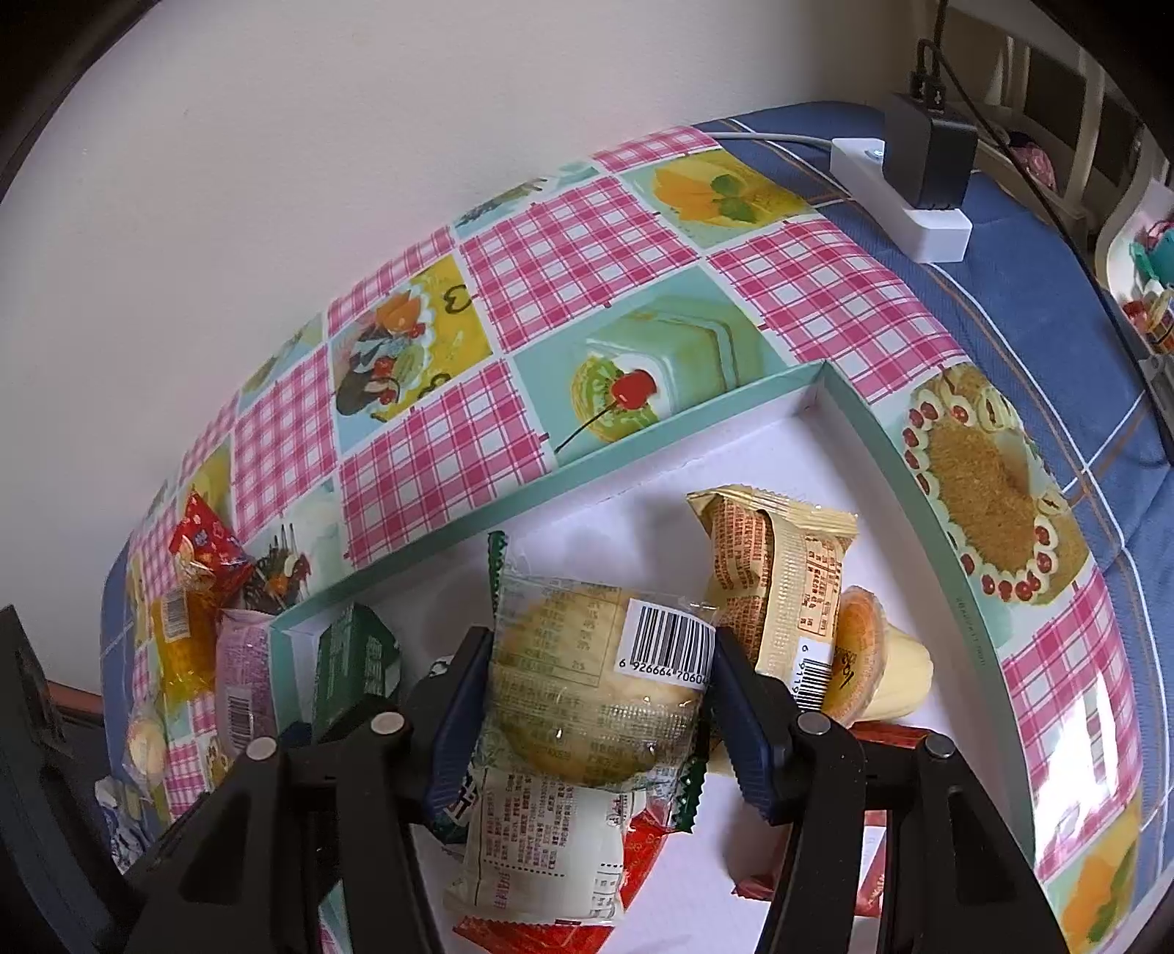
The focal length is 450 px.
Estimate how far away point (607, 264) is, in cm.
23.5
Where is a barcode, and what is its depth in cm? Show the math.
Pixel: (662, 643)
Edge pixels: (660, 680), (674, 610)
Apparent size = sqrt((674 - 660)^2 + (680 - 610)^2) = 71 px
Real size: about 1.6 cm
Distance from the camera = focal length * real size / apparent size = 450 * 1.6 / 71 = 10.1 cm
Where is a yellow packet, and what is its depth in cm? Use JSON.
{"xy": [780, 551], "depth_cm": 12.1}
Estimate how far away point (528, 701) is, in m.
0.092
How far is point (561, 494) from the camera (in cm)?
17.5
